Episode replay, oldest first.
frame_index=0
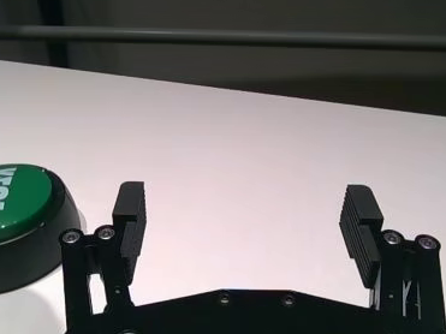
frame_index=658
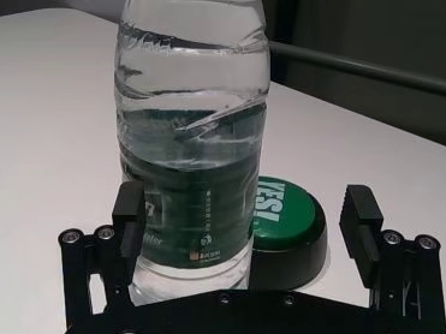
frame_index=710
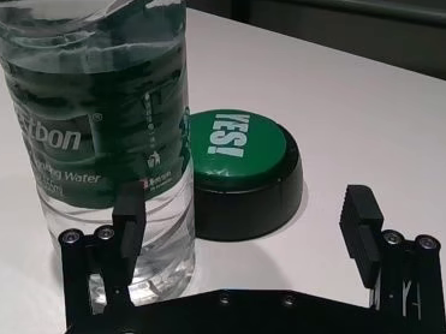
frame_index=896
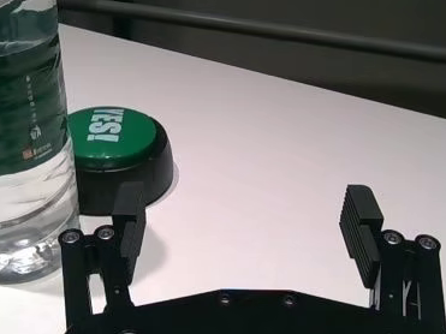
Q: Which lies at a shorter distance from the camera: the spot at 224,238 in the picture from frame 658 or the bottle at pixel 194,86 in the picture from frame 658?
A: bottle at pixel 194,86 in the picture from frame 658
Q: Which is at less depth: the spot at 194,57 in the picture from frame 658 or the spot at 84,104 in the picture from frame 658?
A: spot at 194,57 in the picture from frame 658
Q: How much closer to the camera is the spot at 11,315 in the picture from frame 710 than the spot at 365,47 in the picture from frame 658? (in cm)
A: 73.1
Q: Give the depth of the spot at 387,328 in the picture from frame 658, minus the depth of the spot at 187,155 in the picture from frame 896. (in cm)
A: -24.2
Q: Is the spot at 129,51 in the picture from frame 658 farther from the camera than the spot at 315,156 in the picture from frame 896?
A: no
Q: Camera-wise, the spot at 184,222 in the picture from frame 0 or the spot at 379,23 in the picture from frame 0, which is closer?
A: spot at 184,222 in the picture from frame 0
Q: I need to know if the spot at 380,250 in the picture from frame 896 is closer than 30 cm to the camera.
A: yes
